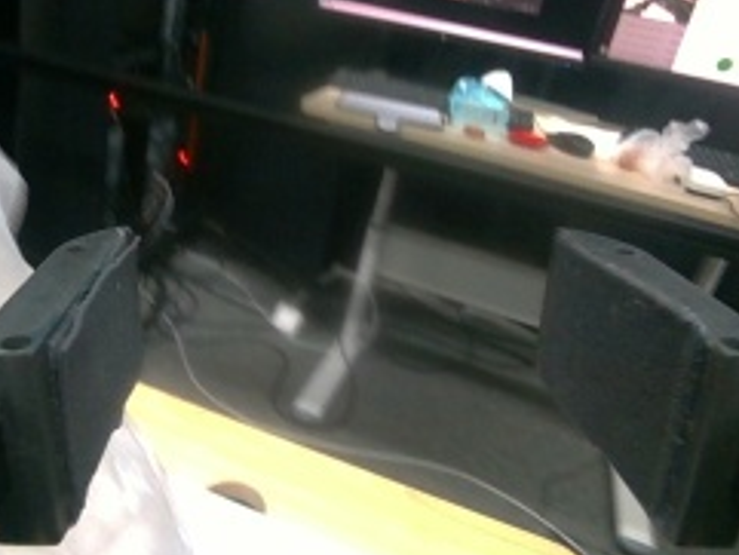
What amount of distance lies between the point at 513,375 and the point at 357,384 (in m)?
0.487

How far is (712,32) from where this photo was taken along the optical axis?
1.352m

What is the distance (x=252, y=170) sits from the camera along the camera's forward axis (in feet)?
6.442

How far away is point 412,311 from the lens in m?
2.149

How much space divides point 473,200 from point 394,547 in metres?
1.267

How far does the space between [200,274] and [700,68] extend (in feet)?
4.643

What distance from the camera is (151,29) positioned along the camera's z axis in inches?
74.90

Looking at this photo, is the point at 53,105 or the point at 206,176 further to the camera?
the point at 206,176

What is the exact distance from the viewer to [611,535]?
1.523 metres

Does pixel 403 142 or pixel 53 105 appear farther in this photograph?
pixel 53 105

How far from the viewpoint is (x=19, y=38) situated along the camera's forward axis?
129.3 cm

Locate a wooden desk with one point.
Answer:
(620,188)

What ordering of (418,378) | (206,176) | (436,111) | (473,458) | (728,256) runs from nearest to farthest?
(728,256)
(436,111)
(473,458)
(418,378)
(206,176)

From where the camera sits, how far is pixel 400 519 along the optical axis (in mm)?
499

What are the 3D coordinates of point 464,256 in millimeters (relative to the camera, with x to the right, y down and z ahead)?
(233, -56, 1721)

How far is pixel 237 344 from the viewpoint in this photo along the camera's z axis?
1788 mm

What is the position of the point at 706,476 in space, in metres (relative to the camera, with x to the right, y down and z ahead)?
(0.037, 0.022, 0.080)

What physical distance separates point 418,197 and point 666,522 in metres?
1.621
